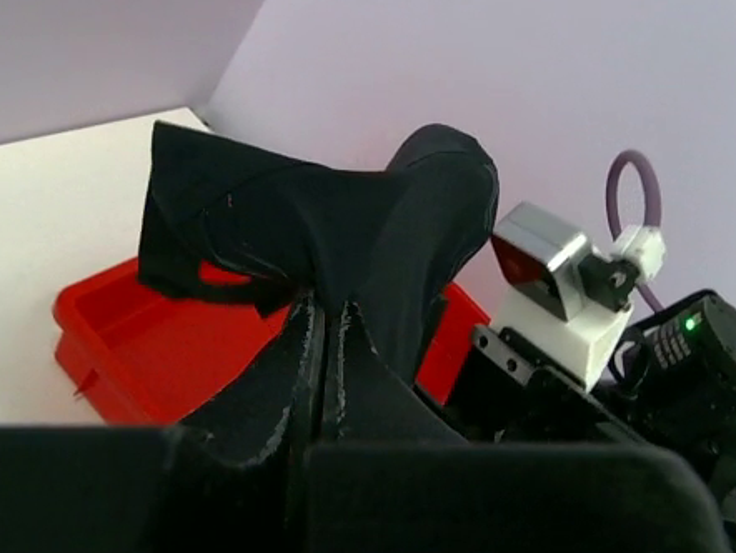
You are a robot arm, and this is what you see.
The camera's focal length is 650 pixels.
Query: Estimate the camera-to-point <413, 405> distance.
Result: Looks like 8.9 cm.
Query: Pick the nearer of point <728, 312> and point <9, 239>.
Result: Point <728, 312>, I think.
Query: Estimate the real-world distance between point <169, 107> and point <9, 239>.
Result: My estimate is 31.4 cm.
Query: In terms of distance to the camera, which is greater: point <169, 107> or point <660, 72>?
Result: It would be point <169, 107>.
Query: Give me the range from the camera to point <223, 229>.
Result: Its depth is about 14.9 cm.
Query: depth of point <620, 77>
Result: 64.8 cm.
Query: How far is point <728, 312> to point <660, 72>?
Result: It comes to 39.1 cm.
